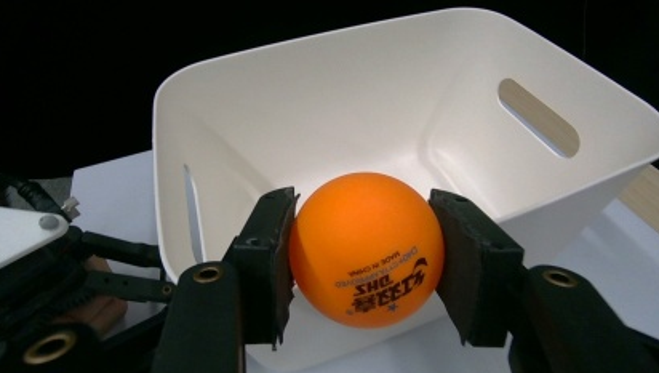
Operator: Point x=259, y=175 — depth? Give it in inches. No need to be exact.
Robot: I'd estimate 13 inches.
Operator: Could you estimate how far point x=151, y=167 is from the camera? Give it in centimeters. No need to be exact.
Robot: Approximately 38 centimeters.
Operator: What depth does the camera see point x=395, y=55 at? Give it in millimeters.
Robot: Roughly 288 millimeters.
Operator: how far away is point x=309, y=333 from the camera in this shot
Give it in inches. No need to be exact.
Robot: 8 inches or so.
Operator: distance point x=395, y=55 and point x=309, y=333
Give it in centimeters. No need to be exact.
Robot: 22 centimeters
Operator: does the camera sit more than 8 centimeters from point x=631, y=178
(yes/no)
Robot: Yes
